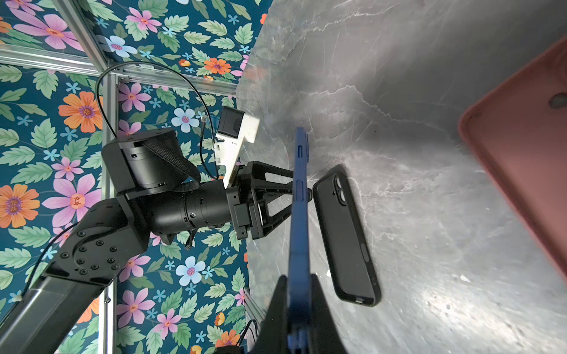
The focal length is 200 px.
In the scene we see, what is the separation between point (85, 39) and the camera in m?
0.509

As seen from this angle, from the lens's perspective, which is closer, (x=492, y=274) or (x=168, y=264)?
(x=492, y=274)

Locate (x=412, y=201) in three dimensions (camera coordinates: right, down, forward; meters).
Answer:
(0.106, 0.026, 0.182)

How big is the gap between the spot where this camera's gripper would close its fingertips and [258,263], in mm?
557

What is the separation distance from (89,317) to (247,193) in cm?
70.9

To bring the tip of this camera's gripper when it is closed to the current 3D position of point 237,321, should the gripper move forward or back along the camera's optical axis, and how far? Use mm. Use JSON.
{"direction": "back", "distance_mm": 28}

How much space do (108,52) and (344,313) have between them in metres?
0.880

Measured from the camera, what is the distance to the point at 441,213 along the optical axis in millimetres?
162

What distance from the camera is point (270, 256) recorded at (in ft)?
1.650

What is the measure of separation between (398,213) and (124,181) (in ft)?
0.948

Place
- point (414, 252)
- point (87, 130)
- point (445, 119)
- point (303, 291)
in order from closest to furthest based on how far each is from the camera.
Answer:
point (303, 291), point (445, 119), point (414, 252), point (87, 130)

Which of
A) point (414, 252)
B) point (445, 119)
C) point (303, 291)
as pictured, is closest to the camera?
point (303, 291)

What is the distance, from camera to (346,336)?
0.880 feet

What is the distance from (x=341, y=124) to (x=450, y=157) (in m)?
0.130

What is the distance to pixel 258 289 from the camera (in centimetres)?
60.9

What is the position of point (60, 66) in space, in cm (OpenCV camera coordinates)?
(-70.8, -29.5, 59.5)

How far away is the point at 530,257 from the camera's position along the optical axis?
0.120 metres

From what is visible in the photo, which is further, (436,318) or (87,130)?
(87,130)

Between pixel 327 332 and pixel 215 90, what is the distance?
0.879m

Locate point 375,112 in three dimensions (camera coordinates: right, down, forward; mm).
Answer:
(85, -60, 214)

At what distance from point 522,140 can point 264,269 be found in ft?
1.815

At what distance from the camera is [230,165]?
0.240 meters

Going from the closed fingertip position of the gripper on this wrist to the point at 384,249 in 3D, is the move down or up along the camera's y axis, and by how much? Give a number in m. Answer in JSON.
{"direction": "down", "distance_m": 0.026}

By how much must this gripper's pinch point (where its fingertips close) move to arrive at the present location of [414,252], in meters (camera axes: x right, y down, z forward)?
(0.109, 0.019, 0.087)

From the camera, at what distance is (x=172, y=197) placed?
0.246m

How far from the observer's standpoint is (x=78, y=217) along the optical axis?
58.8 centimetres

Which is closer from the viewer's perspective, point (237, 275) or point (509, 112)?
point (509, 112)
